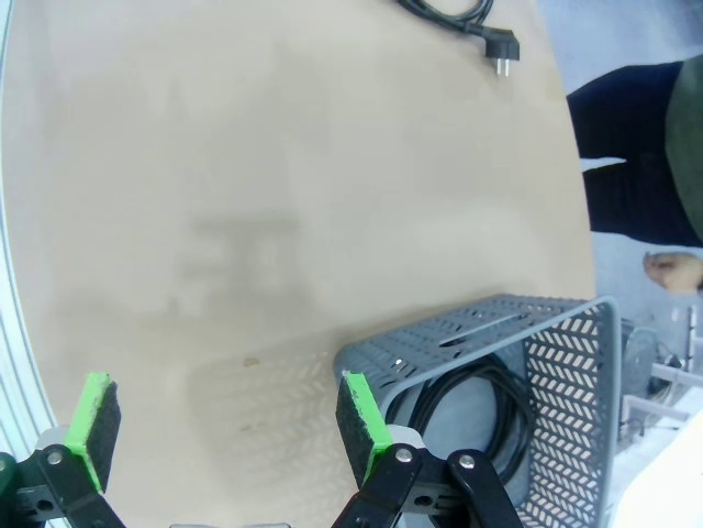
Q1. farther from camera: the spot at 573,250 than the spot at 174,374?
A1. yes

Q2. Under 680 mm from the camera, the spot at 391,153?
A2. yes

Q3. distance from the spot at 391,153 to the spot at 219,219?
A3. Roughly 154 mm.

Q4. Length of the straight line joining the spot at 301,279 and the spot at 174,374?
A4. Roughly 130 mm in a straight line.

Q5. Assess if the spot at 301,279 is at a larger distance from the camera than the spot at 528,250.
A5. no

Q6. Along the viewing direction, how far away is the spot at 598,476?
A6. Depth: 306 mm.

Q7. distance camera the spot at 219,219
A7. Close to 298 mm.

